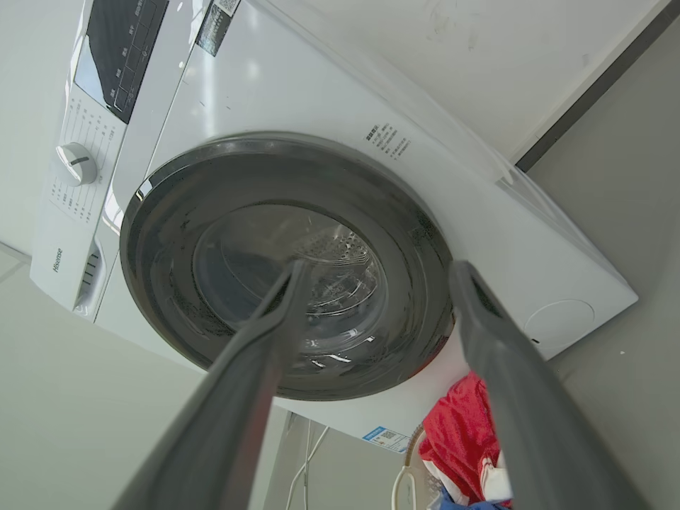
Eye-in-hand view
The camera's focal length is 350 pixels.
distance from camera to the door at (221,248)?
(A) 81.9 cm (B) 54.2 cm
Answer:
B
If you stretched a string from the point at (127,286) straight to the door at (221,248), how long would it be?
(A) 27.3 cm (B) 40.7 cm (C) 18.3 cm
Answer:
C
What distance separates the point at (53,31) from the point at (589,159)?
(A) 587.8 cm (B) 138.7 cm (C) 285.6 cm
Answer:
B
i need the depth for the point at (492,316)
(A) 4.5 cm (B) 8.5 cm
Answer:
B
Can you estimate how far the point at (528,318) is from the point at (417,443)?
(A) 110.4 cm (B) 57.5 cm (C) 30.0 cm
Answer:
C
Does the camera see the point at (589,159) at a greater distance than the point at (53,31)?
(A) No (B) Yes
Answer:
A
